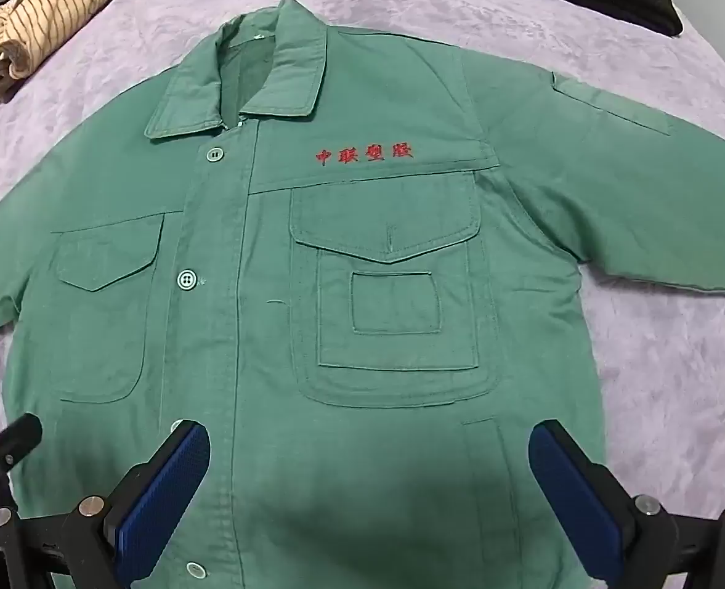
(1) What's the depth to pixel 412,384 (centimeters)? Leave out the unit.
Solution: 22.7
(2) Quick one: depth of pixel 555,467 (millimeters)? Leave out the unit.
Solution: 86
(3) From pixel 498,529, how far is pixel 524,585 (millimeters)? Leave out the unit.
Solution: 50
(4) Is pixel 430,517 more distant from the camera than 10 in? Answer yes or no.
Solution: No.
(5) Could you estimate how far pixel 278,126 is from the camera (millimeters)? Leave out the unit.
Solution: 293
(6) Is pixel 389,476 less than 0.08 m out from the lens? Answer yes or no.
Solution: No.
